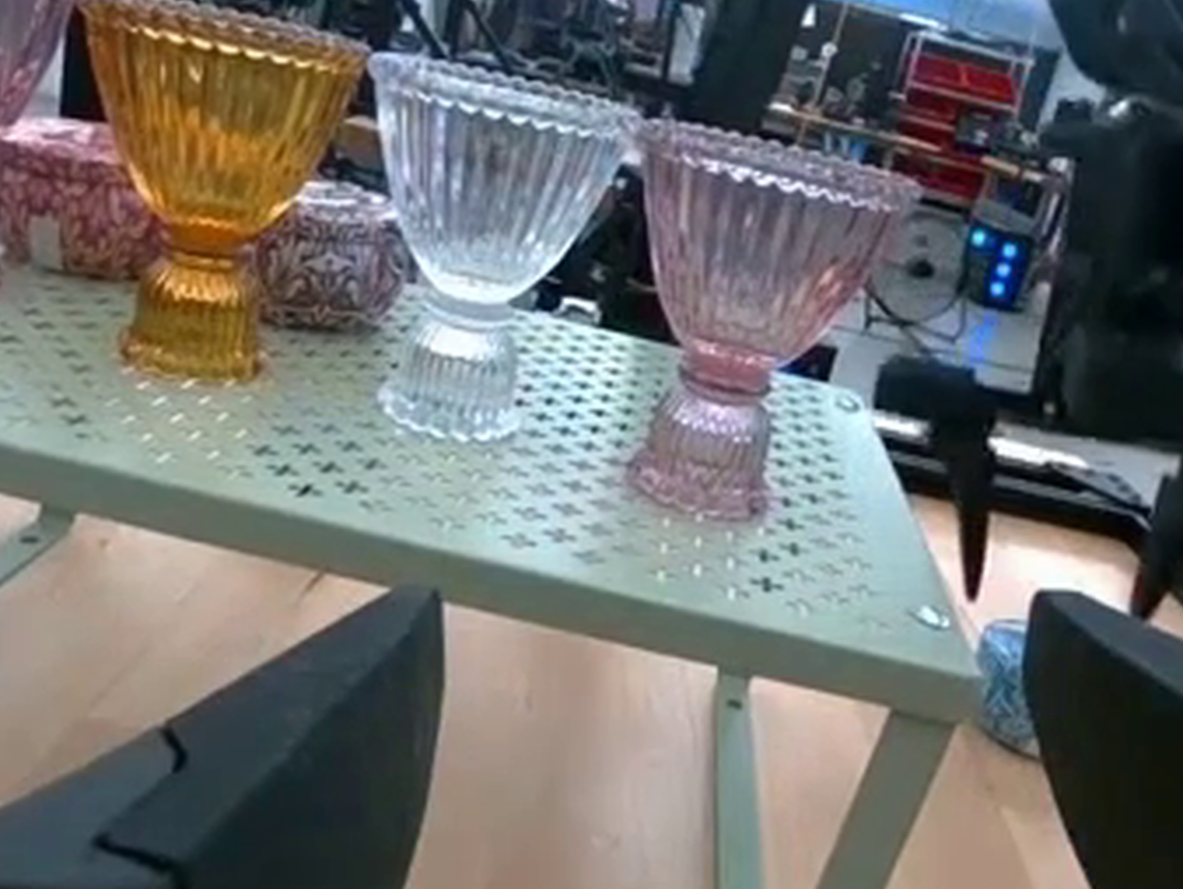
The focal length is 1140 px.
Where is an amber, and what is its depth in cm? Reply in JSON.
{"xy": [222, 82], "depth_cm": 25.8}
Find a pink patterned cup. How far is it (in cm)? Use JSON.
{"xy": [775, 218], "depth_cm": 24.8}
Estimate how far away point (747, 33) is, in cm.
64.7
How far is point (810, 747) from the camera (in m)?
0.451
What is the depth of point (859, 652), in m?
0.237
